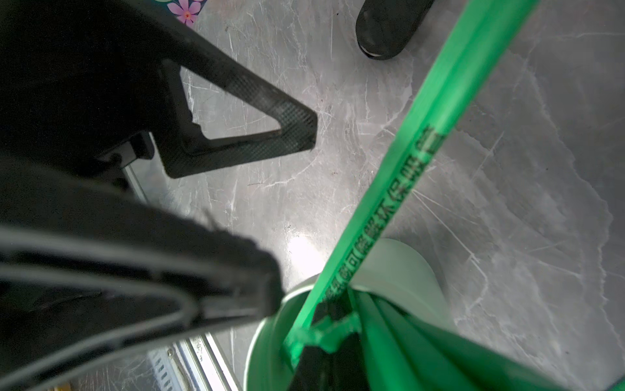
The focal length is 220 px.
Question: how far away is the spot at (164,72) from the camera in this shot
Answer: 8.1cm

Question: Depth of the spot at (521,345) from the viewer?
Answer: 19.0cm

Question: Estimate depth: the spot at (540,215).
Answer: 19.3cm

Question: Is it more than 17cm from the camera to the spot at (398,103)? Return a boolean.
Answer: true

